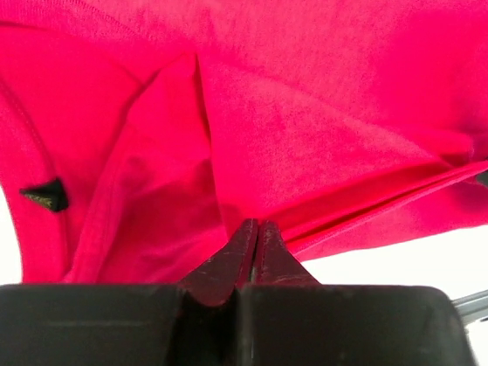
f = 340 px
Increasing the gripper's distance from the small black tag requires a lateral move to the right.
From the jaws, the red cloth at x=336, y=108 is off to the right as seen in the photo.
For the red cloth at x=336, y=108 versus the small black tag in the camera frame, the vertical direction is up.
